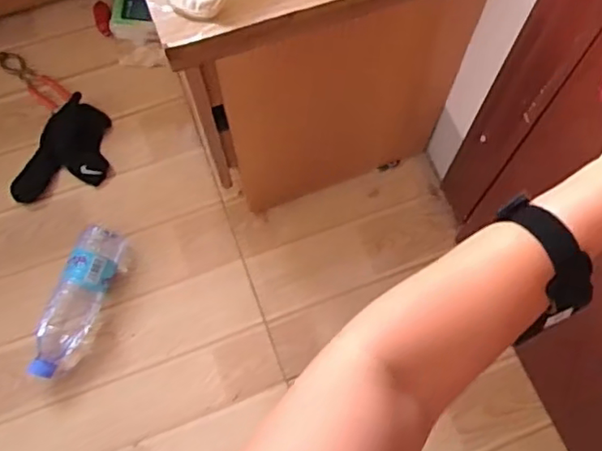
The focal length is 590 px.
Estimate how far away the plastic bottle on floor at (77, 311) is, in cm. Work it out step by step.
Edges: (111, 231), (44, 379)
Actual size ≈ 22.7 cm
Size in the image = √((111 - 44)² + (379 - 231)²) = 162 px
Depth = focal length · actual size / size in the image = 590 · 22.7 / 162 = 82.7 cm
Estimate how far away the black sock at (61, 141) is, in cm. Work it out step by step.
Edges: (80, 93), (17, 202)
Actual size ≈ 20.0 cm
Size in the image = √((80 - 17)² + (202 - 93)²) = 126 px
Depth = focal length · actual size / size in the image = 590 · 20.0 / 126 = 93.7 cm
